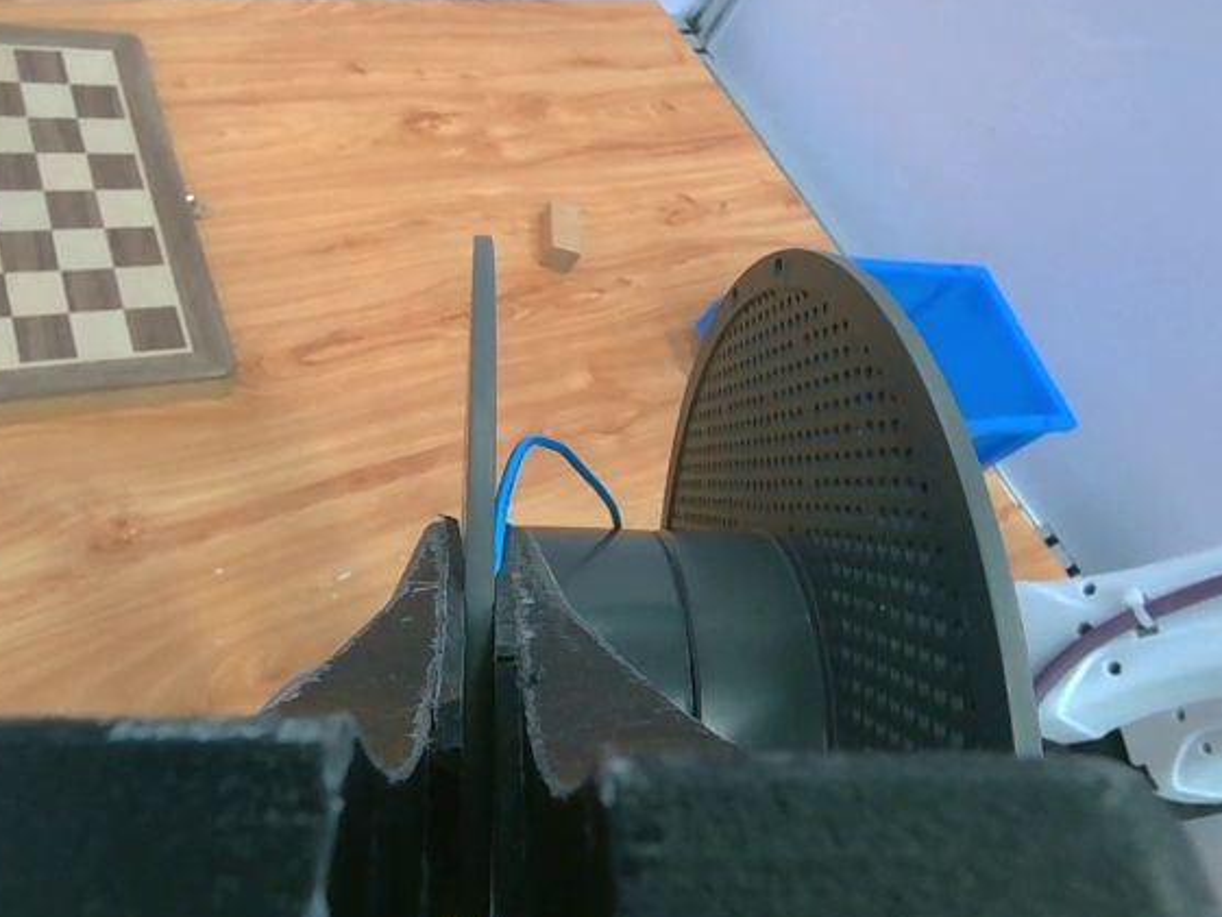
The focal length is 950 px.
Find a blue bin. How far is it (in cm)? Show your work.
Location: (950, 297)
Edge pixels: (920, 262), (1030, 440)
Size in the image = √((1030 - 920)² + (440 - 262)²) = 209 px
True size ≈ 15.8 cm
Distance = focal length · true size / size in the image = 950 · 15.8 / 209 = 71.8 cm
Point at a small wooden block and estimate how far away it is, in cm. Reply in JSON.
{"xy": [558, 253], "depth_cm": 72.0}
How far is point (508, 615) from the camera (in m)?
0.106
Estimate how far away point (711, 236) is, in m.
0.830
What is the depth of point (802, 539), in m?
0.169
